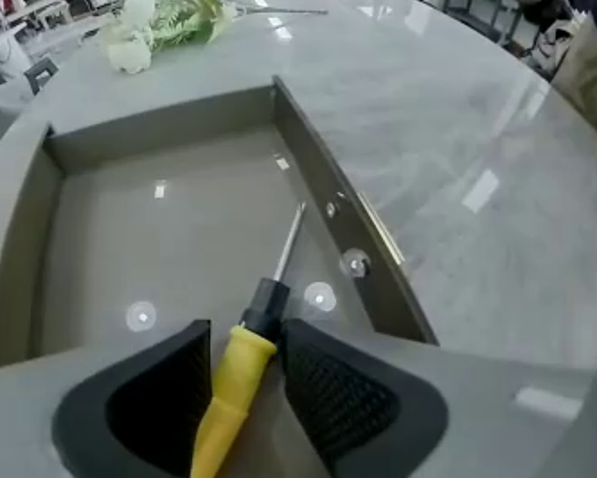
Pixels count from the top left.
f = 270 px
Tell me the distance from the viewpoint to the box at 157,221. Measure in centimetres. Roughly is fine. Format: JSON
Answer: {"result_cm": 14}
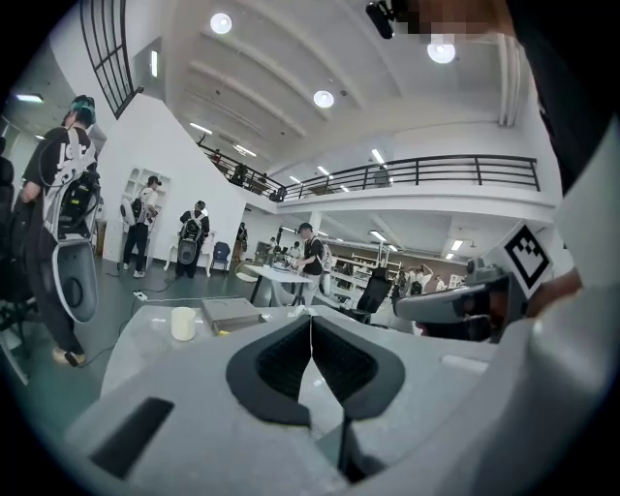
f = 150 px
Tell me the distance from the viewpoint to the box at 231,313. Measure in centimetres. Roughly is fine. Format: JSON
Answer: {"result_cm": 56}
